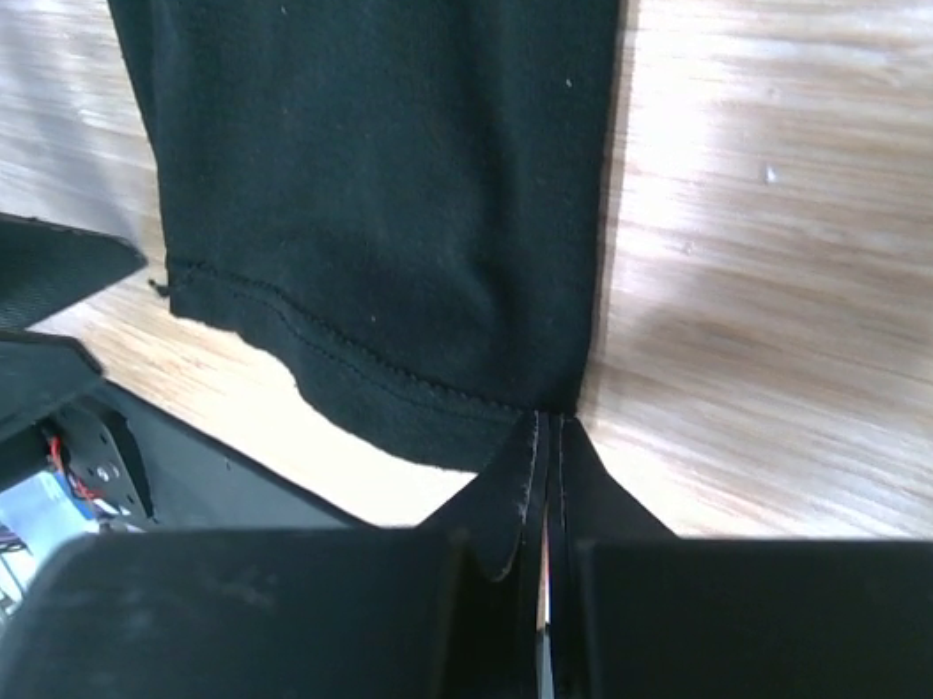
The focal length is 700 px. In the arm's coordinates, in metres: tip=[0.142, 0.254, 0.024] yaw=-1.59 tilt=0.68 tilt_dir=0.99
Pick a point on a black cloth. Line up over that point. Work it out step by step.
Black cloth: at (376, 99)
Spot straight below the gripper: (577, 407)
Offset right in the image ≈ -0.046 m
Offset up in the image ≈ 0.063 m
Image right, in the arm's axes = (cos(yaw), sin(yaw)) = (cos(-1.59), sin(-1.59)) = (-0.019, -1.000)
Image up, in the arm's axes = (-sin(yaw), cos(yaw)) = (1.000, -0.019)
Move = offset right × image right + offset up × image up = -0.046 × (-0.019, -1.000) + 0.063 × (1.000, -0.019) = (0.064, 0.045) m
New position = tip + move = (0.142, 0.254) + (0.064, 0.045) = (0.206, 0.299) m
Length of the move = √(0.064² + 0.045²) = 0.078 m
Already lined up (within 0.02 m)? 0.078 ≥ 0.02, so no
